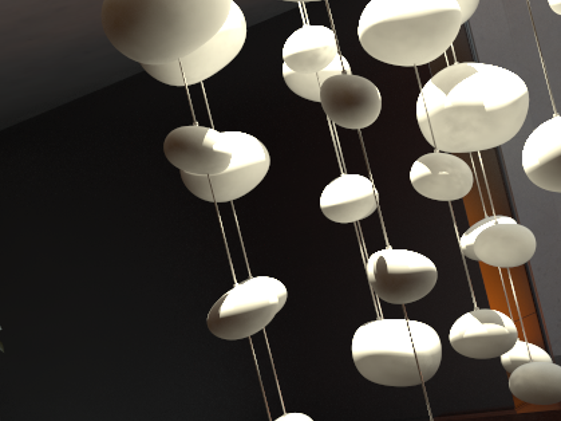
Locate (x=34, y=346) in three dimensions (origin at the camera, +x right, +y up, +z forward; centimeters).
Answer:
(-182, -100, 873)

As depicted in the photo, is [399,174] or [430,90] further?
[399,174]

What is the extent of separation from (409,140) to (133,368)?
9.19 feet

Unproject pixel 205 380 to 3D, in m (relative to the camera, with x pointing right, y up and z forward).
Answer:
(-0.48, -1.09, 7.63)

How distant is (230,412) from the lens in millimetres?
7522

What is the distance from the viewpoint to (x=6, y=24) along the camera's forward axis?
534 centimetres

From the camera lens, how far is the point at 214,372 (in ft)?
24.8

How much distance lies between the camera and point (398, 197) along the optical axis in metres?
6.46

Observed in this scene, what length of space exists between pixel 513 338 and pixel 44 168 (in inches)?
284

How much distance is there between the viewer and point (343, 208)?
1.50 m

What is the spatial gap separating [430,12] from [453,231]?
16.2 ft

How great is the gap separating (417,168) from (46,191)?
719 cm

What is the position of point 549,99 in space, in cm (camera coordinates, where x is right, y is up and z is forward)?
(143, 59, 633)

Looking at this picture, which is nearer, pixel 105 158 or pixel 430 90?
pixel 430 90

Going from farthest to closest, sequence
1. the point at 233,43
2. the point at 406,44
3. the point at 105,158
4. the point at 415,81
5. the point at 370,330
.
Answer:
the point at 105,158, the point at 415,81, the point at 233,43, the point at 370,330, the point at 406,44

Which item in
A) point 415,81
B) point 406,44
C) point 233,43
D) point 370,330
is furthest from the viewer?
point 415,81

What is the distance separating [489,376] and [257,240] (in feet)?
5.52

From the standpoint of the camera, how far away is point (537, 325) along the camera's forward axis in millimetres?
6522

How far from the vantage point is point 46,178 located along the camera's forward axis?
8352mm

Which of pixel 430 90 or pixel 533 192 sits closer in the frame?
pixel 430 90

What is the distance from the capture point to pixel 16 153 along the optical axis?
8517 mm

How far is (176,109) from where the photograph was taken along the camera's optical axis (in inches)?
293

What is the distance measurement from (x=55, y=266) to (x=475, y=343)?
23.9 ft
